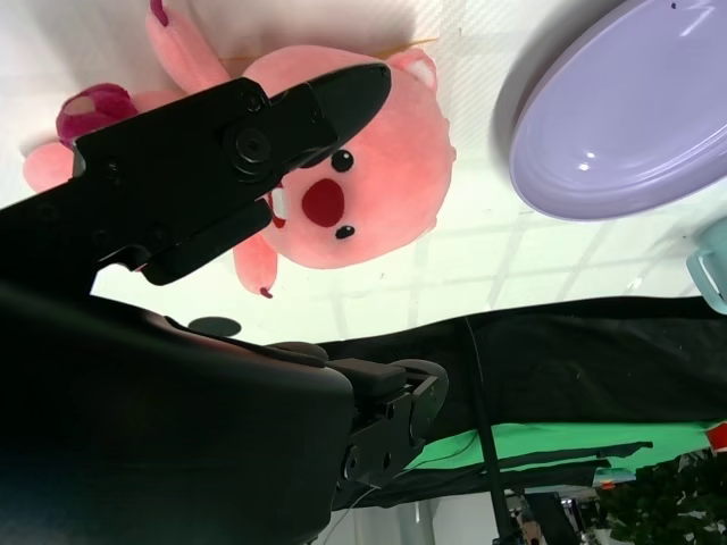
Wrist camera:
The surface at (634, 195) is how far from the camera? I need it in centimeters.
36.1
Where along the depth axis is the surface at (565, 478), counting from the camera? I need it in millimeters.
1298
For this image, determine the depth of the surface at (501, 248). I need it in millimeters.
447
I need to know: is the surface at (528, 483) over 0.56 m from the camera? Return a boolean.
True
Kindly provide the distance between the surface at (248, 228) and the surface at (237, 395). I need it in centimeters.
3.8
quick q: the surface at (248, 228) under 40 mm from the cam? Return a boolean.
False
